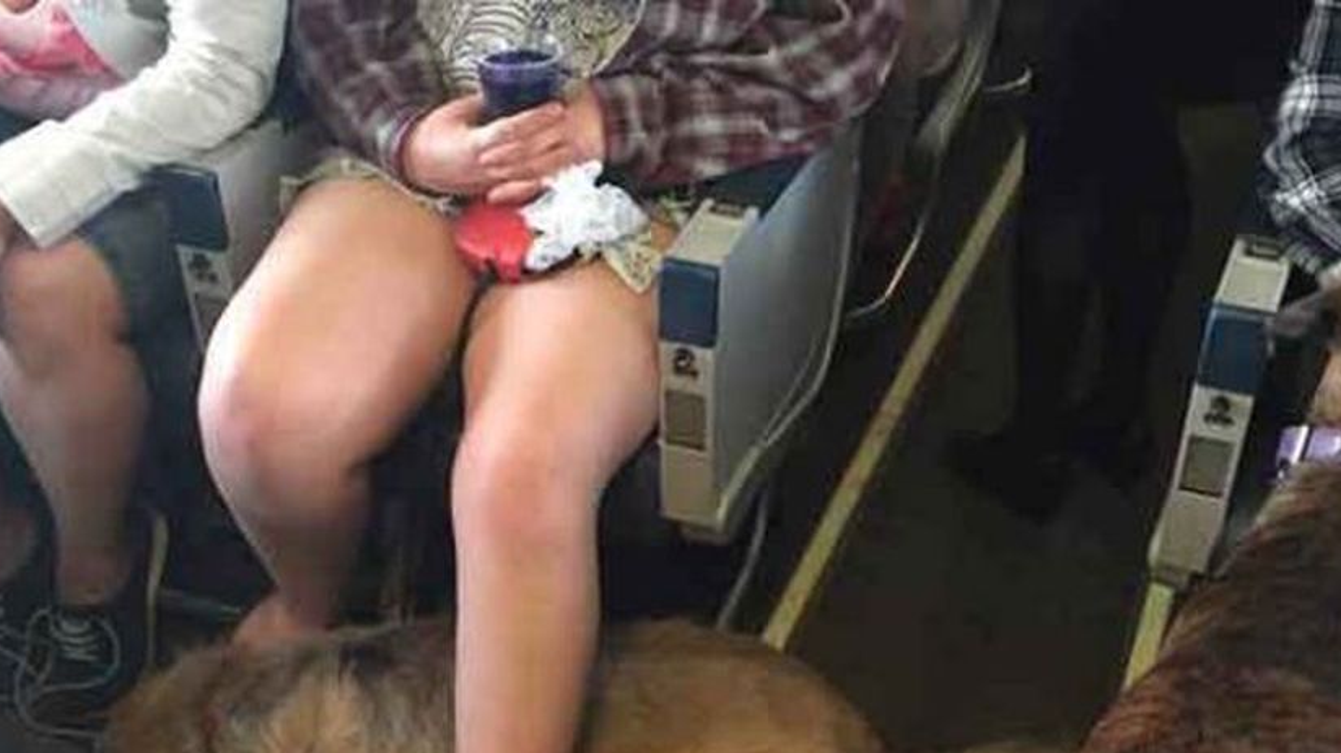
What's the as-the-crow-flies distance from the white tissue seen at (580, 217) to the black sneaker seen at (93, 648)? 0.57 metres.
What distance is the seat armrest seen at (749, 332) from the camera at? 2.29 metres.
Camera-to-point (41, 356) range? 2.32 metres.
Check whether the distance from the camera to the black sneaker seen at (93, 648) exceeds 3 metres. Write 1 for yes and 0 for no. 0
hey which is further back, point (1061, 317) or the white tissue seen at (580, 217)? Point (1061, 317).
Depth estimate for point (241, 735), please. 2.30 metres.
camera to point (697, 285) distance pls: 2.17 metres.
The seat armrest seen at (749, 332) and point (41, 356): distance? 0.52 metres.
